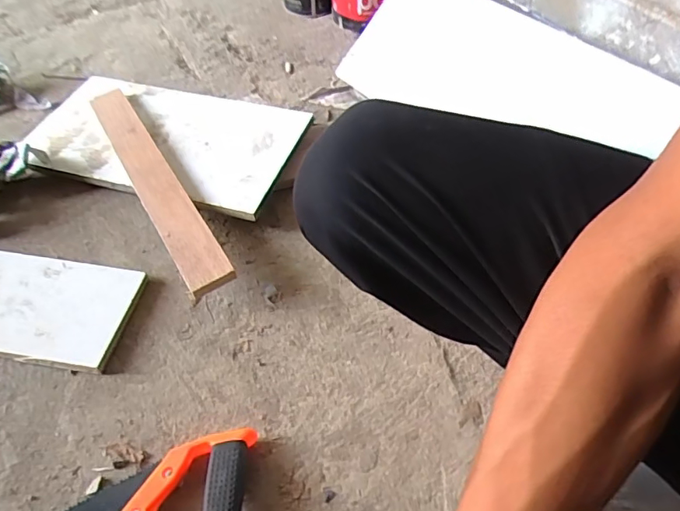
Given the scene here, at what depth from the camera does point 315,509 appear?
19.37 inches

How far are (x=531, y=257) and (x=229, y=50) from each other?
0.87m

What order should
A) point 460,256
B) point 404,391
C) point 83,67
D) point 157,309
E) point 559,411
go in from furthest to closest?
1. point 83,67
2. point 157,309
3. point 404,391
4. point 460,256
5. point 559,411

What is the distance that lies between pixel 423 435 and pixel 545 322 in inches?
13.04

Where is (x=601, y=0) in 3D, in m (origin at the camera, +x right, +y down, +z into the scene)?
(0.393, -0.384, 0.763)

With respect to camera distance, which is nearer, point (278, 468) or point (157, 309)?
point (278, 468)

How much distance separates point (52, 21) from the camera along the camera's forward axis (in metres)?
1.07

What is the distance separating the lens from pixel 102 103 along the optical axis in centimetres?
81.0

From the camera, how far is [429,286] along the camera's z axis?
1.003ft

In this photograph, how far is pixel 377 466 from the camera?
0.52 meters

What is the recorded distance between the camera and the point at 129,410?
21.71 inches

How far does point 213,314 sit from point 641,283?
0.50 meters

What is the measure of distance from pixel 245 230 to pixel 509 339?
46.9 cm

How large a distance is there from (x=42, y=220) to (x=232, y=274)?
32.5cm

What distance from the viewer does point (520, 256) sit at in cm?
28.8

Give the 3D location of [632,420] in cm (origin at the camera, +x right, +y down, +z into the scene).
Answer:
(13.4, 7.6, 23.2)

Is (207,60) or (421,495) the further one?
(207,60)

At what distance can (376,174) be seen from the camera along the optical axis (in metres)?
0.29

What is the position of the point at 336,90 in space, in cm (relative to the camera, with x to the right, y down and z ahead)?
(-0.6, -29.2, 89.9)

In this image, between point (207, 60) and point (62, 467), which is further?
point (207, 60)

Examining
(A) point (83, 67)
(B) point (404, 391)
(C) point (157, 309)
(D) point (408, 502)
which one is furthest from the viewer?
(A) point (83, 67)

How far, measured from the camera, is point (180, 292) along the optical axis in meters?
0.65

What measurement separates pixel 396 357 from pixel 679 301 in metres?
0.39
